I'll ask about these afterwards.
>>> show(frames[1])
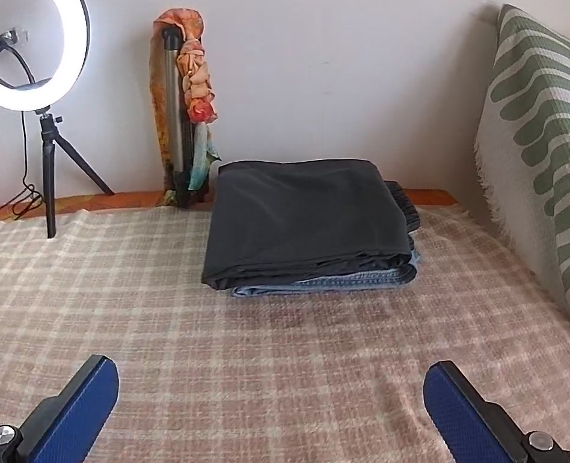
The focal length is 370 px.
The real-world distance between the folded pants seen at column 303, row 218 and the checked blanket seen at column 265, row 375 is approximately 0.200 m.
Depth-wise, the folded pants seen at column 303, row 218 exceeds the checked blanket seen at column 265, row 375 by 0.125 m.
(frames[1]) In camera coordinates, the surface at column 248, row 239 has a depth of 0.411 m.
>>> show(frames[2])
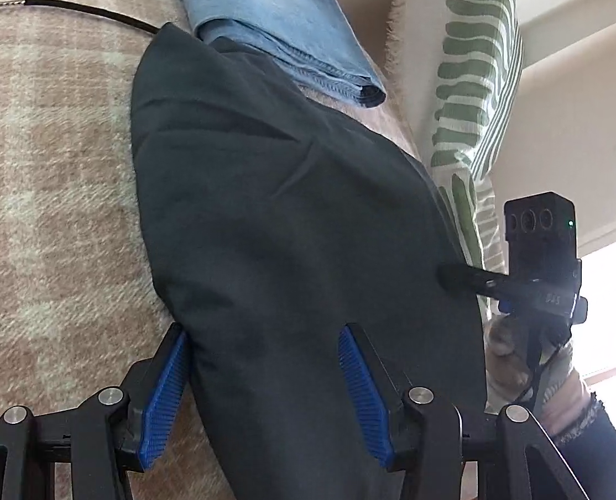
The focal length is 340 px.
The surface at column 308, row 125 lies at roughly 0.168 m from the camera.
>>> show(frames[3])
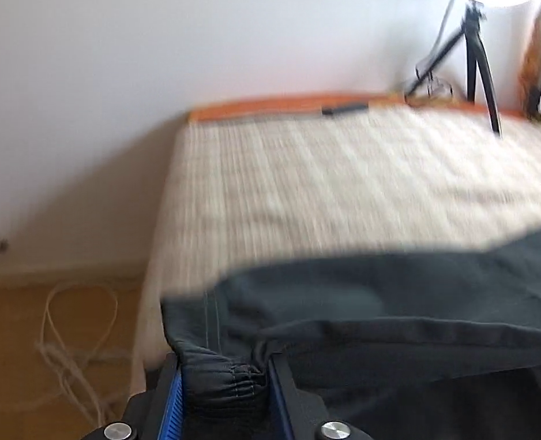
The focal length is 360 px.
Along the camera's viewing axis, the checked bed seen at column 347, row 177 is 0.323 m out.
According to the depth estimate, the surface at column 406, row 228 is 0.265 m from the camera.
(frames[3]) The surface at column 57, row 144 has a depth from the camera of 0.526 m.
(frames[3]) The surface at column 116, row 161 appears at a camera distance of 0.570 m.
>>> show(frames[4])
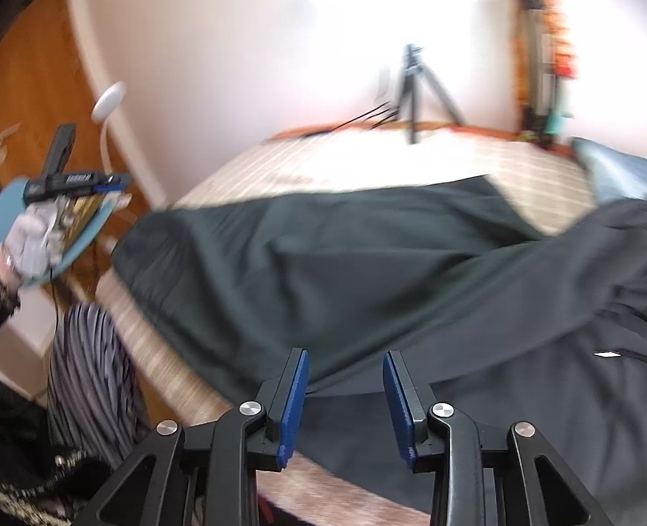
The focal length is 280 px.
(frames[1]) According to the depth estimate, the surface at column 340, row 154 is 0.683 m from the camera.
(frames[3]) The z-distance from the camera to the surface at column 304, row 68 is 0.518 m.
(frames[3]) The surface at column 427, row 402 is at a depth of 0.152 m.
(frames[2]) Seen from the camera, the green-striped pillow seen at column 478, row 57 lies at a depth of 0.490 m.
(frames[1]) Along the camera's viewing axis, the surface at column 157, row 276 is 0.443 m out.
